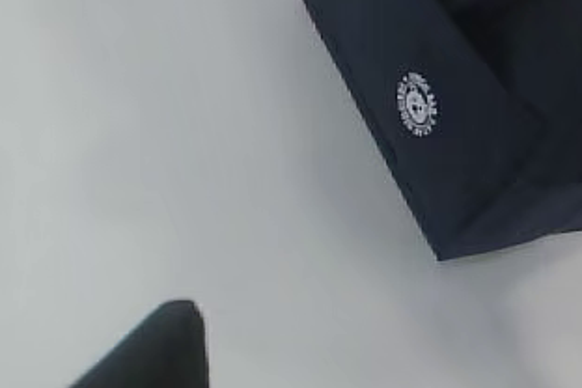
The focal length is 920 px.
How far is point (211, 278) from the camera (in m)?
0.464
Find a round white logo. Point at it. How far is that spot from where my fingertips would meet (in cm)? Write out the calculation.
Where the fingertips would meet: at (415, 365), depth ≈ 12.0 cm
Round white logo: at (418, 101), depth ≈ 48.5 cm
Ahead = object depth − fingertip depth = 48.5 − 12.0 = 36.5 cm
Right of the fingertips ≈ 0.9 cm
Down from the fingertips ≈ -4.3 cm
Straight-line distance = √(ahead² + right² + down²) = √(36.5² + 0.9² + (-4.3)²) = 36.8 cm
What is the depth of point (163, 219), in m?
0.474
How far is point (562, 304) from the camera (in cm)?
51.5
